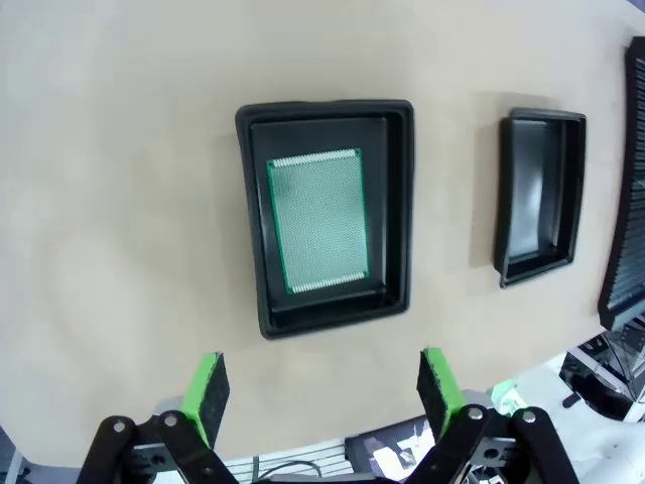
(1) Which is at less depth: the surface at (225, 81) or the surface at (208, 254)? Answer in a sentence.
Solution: Measured from the camera, the closer of the surface at (225, 81) and the surface at (208, 254) is the surface at (225, 81).
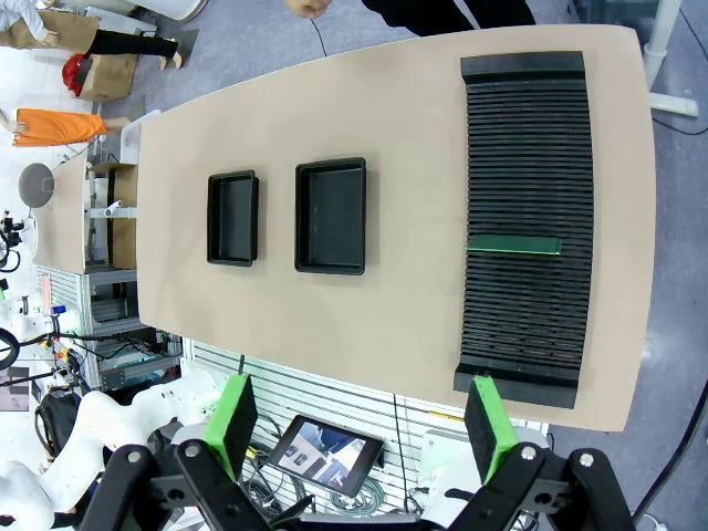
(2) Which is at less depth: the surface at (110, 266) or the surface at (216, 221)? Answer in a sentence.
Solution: Measured from the camera, the closer of the surface at (110, 266) and the surface at (216, 221) is the surface at (216, 221).
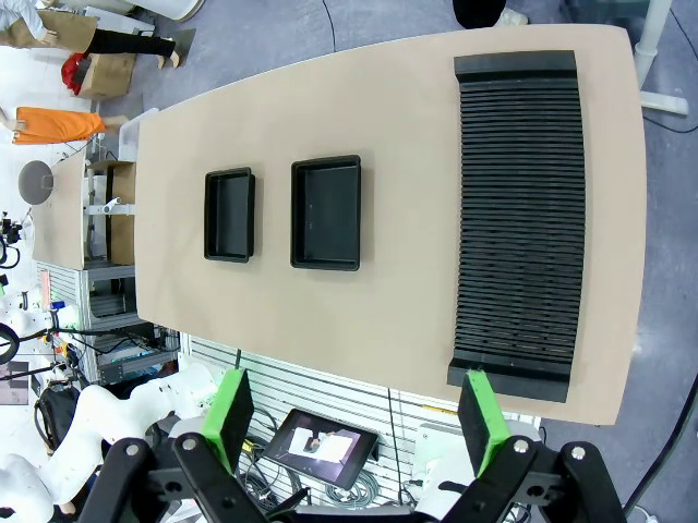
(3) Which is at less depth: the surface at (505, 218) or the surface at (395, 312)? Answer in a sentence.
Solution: Measured from the camera, the closer of the surface at (505, 218) and the surface at (395, 312) is the surface at (505, 218).
